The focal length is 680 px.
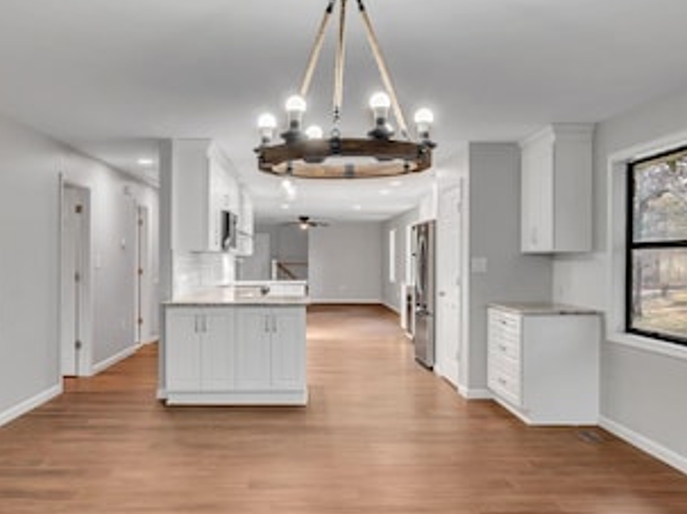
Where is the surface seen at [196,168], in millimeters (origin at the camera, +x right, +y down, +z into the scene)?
(-1307, -780, 5934)

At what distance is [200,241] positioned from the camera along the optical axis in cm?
595

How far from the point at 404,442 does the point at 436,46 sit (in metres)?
2.67

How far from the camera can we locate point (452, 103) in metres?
4.56

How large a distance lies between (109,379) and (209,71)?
416cm

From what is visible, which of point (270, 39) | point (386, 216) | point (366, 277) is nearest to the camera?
point (270, 39)

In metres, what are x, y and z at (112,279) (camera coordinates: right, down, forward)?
(-2.67, 0.26, 7.72)

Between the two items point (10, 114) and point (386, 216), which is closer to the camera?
point (10, 114)

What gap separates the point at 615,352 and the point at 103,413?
13.2ft

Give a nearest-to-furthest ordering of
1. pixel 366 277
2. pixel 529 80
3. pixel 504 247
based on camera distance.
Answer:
pixel 529 80, pixel 504 247, pixel 366 277

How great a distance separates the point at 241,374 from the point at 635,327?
3127 mm

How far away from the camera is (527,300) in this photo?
6154 mm

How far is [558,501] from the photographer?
357 cm

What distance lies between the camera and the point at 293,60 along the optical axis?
3.61 metres

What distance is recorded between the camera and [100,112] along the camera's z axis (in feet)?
15.9

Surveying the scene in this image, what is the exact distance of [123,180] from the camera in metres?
8.06

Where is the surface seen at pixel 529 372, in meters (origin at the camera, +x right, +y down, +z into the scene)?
(1.43, 0.89, 5.25)

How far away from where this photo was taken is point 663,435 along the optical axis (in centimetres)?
437

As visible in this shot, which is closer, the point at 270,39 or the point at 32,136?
the point at 270,39

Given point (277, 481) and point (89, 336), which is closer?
point (277, 481)

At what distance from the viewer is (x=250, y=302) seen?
570cm

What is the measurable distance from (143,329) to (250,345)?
4.11 m

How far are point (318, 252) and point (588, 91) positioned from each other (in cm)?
1333
